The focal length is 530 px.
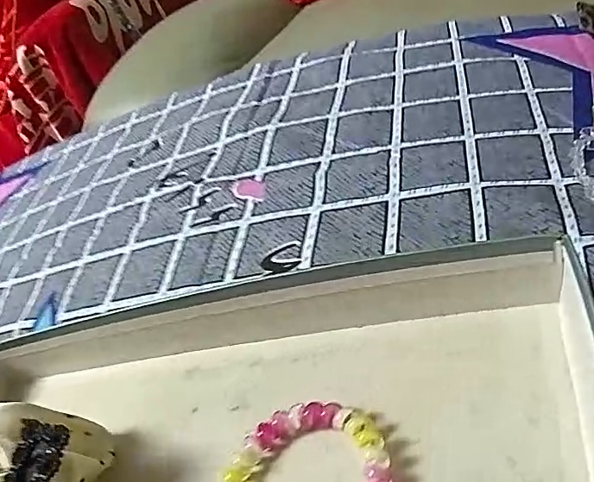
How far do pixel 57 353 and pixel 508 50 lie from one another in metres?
0.324

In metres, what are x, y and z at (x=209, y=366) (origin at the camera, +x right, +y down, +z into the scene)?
(-0.037, 0.051, 0.216)

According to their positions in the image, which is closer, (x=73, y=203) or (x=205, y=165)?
(x=205, y=165)

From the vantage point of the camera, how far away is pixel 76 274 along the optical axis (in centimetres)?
31.5

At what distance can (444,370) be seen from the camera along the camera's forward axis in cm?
17.7

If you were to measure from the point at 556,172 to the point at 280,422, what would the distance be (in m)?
0.170

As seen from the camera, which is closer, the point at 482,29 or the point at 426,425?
the point at 426,425

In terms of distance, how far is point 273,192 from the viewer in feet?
0.952

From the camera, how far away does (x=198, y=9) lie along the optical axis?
0.834 meters

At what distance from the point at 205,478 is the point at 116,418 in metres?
0.060

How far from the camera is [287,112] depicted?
350 millimetres

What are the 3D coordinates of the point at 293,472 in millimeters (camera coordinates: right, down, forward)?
(-2, 78, 168)

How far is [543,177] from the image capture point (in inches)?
9.09

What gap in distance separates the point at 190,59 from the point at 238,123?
41.8cm

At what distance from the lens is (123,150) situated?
0.416m

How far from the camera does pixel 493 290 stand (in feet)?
0.592

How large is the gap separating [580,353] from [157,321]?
162 mm

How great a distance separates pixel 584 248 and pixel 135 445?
0.202 metres

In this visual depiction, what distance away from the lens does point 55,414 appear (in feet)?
0.623

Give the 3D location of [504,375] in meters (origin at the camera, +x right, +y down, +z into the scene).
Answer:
(0.071, 0.044, 0.168)

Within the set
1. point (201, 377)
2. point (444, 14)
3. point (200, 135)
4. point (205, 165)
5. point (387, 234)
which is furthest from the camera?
point (444, 14)

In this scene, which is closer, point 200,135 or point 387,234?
point 387,234

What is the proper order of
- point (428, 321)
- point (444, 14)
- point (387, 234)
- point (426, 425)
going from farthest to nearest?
point (444, 14) → point (387, 234) → point (428, 321) → point (426, 425)
